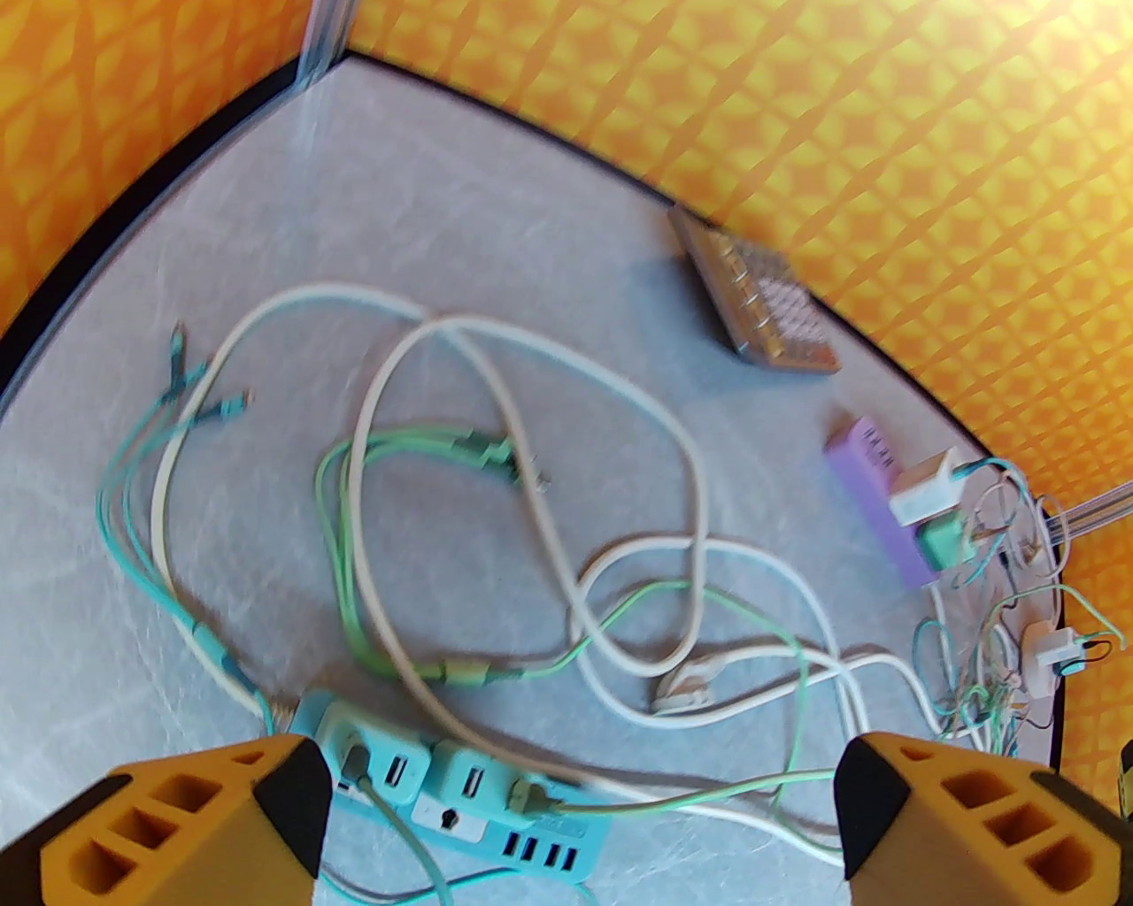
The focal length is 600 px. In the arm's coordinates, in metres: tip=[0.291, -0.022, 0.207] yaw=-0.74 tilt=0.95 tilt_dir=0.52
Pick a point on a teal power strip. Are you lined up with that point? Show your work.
Teal power strip: at (548, 846)
Where the gripper would land, going straight down: (400, 728)
Error right in the picture ≈ 0.079 m
Error up in the picture ≈ -0.060 m
Picture right, in the arm's axes = (cos(yaw), sin(yaw)) = (cos(-0.74), sin(-0.74)) = (0.738, -0.674)
Picture up, in the arm's axes = (-sin(yaw), cos(yaw)) = (0.674, 0.738)
Move = error right * picture right + error up * picture up = 0.079 * (0.738, -0.674) + (-0.060) * (0.674, 0.738) = (0.018, -0.098) m
New position = tip + move = (0.291, -0.022) + (0.018, -0.098) = (0.309, -0.120) m
Length of the move = sqrt(0.018^2 + (-0.098)^2) = 0.100 m
Lined up (within 0.02 m)? 0.100 >= 0.02, so no
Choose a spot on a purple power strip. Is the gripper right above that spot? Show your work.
Purple power strip: at (872, 495)
Where the gripper would land, going straight down: (400, 728)
Error right in the picture ≈ 0.373 m
Error up in the picture ≈ 0.165 m
Picture right, in the arm's axes = (cos(yaw), sin(yaw)) = (cos(-0.74), sin(-0.74)) = (0.738, -0.674)
Picture up, in the arm's axes = (-sin(yaw), cos(yaw)) = (0.674, 0.738)
Move = error right * picture right + error up * picture up = 0.373 * (0.738, -0.674) + 0.165 * (0.674, 0.738) = (0.386, -0.130) m
New position = tip + move = (0.291, -0.022) + (0.386, -0.130) = (0.677, -0.152) m
Length of the move = sqrt(0.386^2 + (-0.130)^2) = 0.407 m
Lined up (within 0.02 m)? 0.407 >= 0.02, so no
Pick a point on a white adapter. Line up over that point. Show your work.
White adapter: at (927, 499)
Where the gripper would land, going straight down: (400, 728)
Error right in the picture ≈ 0.391 m
Error up in the picture ≈ 0.147 m
Picture right, in the arm's axes = (cos(yaw), sin(yaw)) = (cos(-0.74), sin(-0.74)) = (0.738, -0.674)
Picture up, in the arm's axes = (-sin(yaw), cos(yaw)) = (0.674, 0.738)
Move = error right * picture right + error up * picture up = 0.391 * (0.738, -0.674) + 0.147 * (0.674, 0.738) = (0.388, -0.155) m
New position = tip + move = (0.291, -0.022) + (0.388, -0.155) = (0.679, -0.177) m
Length of the move = sqrt(0.388^2 + (-0.155)^2) = 0.418 m
Already lined up (within 0.02 m)? 0.418 >= 0.02, so no
